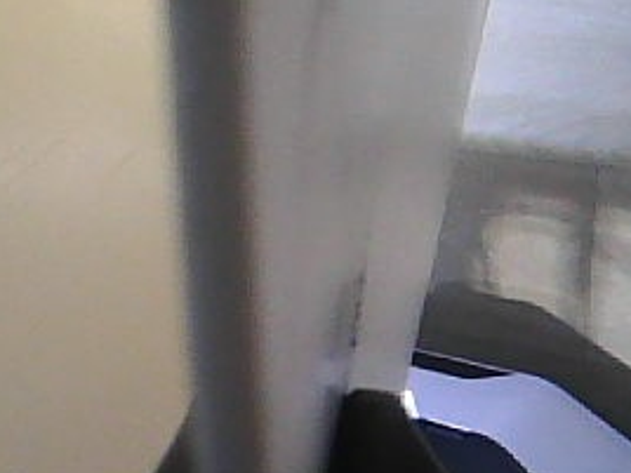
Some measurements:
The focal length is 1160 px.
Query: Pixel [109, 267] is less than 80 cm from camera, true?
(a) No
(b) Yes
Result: b
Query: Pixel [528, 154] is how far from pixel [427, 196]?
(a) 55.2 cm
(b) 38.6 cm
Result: a
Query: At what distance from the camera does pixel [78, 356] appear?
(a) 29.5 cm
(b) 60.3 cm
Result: a
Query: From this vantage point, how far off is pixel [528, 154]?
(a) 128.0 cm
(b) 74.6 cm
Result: b
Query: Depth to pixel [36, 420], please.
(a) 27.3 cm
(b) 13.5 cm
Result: a
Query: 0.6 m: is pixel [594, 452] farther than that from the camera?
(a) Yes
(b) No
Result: a
